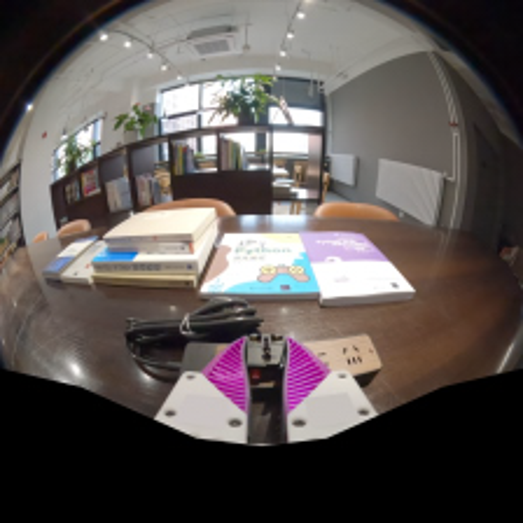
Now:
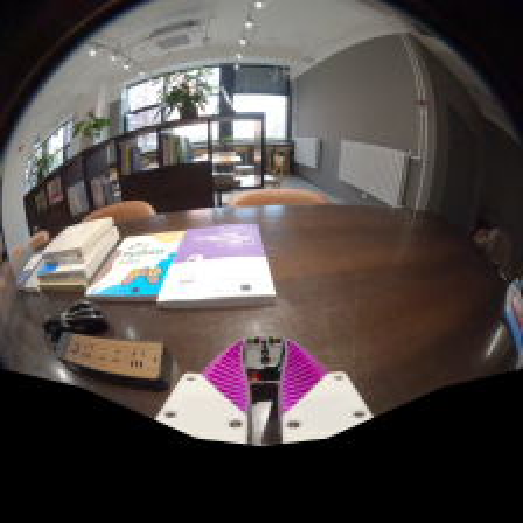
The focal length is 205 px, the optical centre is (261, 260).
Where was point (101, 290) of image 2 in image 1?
[230, 287]
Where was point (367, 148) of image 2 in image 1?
[405, 167]
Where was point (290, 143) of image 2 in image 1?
[325, 159]
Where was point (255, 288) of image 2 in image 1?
[401, 286]
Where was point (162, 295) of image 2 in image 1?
[324, 292]
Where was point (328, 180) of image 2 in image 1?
[365, 198]
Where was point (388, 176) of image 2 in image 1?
[425, 196]
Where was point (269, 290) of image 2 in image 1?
[410, 288]
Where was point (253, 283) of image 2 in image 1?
[398, 282]
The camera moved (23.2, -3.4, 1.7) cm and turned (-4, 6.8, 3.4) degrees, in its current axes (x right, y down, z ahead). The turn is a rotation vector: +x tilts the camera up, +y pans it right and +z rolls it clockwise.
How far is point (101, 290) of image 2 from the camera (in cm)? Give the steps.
In image 1: (230, 287)
Lens distortion: too large to triangulate
Depth by eye ≈ 31.0 cm
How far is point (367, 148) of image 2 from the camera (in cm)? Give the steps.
In image 1: (405, 167)
Lens distortion: too large to triangulate
Depth by eye ≈ 224.7 cm
